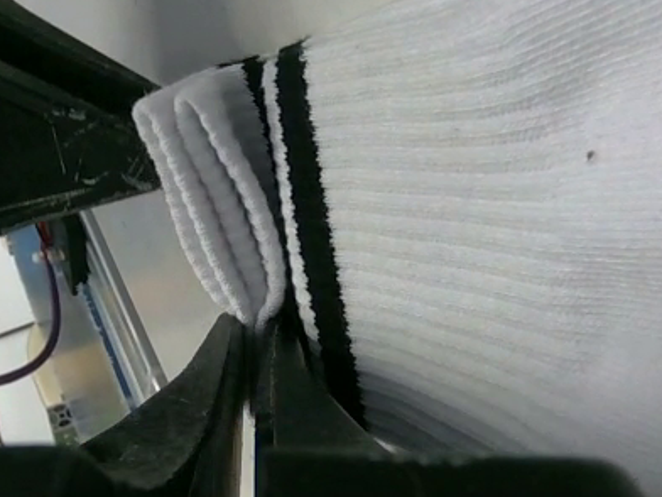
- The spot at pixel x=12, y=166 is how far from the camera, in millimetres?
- 125 millimetres
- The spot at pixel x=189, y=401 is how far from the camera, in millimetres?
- 91 millimetres
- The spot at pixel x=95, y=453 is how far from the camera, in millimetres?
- 71 millimetres
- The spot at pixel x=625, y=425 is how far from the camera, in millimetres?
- 83 millimetres
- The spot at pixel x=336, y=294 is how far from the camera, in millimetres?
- 125 millimetres
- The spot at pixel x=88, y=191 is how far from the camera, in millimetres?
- 127 millimetres
